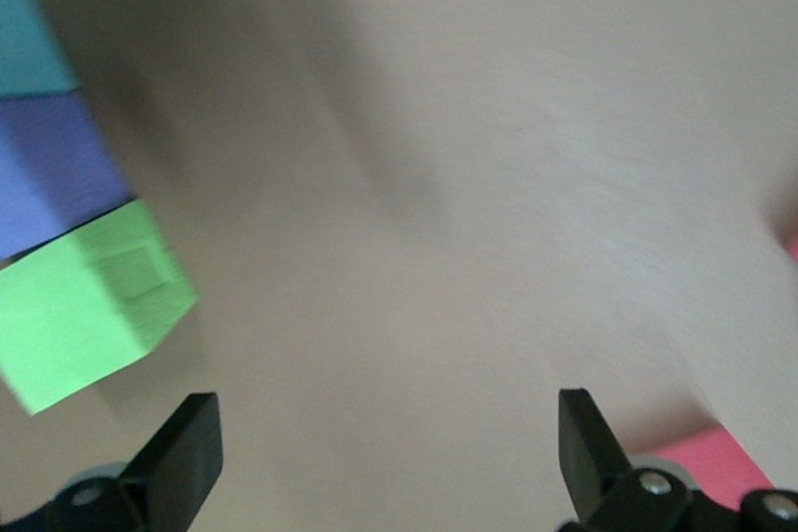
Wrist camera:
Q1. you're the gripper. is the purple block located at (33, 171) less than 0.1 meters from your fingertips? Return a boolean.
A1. False

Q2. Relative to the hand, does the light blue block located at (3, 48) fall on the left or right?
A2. Left.

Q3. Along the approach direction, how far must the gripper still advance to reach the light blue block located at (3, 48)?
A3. 9.4 centimeters.

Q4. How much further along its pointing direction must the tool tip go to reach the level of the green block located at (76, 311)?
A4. 7.2 centimeters.

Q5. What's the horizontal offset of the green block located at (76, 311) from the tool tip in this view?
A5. Left 13.3 centimeters.

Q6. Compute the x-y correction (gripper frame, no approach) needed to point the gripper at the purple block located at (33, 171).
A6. Left 14.8 centimeters; up 5.8 centimeters.

